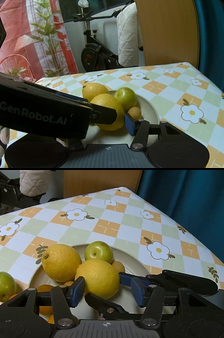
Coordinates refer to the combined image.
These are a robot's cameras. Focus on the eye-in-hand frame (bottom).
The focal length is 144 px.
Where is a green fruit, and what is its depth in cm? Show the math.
Pixel: (99, 251)
Endpoints: (85, 249), (113, 253)
Span in pixels = √((113 - 85)² + (253 - 249)²) = 28 px
Physical span ≈ 4.4 cm
Depth = focal length × physical span / span in pixels = 144 × 4.4 / 28 = 22.6 cm
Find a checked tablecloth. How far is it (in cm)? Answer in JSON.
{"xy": [76, 229], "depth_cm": 32.0}
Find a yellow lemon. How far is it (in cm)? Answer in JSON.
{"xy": [99, 279], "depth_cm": 16.6}
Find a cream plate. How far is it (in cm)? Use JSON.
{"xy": [135, 264], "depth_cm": 24.3}
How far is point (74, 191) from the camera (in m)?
0.566
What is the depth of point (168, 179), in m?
0.482
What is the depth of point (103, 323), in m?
0.061
